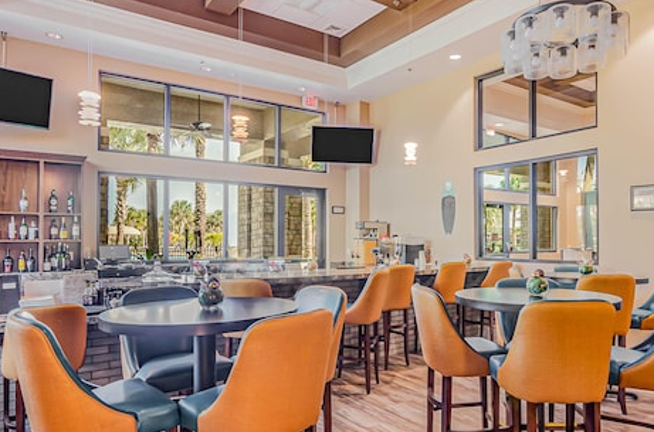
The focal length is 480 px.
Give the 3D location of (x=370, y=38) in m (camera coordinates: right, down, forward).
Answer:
(0.67, -2.59, 7.24)

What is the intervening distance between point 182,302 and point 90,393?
3.58 ft

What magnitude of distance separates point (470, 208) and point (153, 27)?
4.90m

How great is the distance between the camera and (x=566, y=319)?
1916 millimetres

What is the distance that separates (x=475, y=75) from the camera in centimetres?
698

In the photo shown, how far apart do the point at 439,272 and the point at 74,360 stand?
340cm

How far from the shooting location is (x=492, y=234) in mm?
6942

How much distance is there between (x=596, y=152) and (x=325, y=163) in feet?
15.5

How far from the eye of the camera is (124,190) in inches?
289

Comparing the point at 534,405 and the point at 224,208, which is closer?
the point at 534,405

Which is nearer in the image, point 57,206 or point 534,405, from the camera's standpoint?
point 534,405

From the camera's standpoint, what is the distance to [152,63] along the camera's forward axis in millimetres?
7323

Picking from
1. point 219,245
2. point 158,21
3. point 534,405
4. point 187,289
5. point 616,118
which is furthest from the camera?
point 219,245

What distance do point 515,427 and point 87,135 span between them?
21.7 feet

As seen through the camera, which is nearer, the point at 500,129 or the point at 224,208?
the point at 500,129

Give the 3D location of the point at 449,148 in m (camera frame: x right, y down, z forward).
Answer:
(1.90, -1.04, 7.40)

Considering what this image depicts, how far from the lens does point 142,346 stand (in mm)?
2834

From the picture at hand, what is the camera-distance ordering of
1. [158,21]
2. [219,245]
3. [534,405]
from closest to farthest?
[534,405] → [158,21] → [219,245]

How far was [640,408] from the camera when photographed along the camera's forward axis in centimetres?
353

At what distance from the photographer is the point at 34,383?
66.3 inches

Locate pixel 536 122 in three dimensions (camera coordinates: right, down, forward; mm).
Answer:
(2789, -1237, 6272)

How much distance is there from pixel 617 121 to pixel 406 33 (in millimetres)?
3111

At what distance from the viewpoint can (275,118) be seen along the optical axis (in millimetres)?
8730
